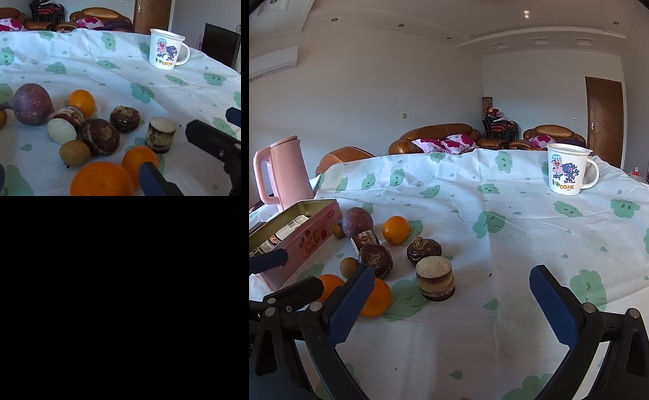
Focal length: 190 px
* **3D distance between the cloth-covered table near (106, 76) and the purple round fruit near (34, 104):** 19.9 cm
* **the spot at pixel (51, 4) to the big orange near (102, 191) dist:** 431.9 cm
* **the big orange near (102, 191) depth (from camera):** 11.0 cm
* **camera depth of the cloth-covered table near (106, 76):** 36.0 cm
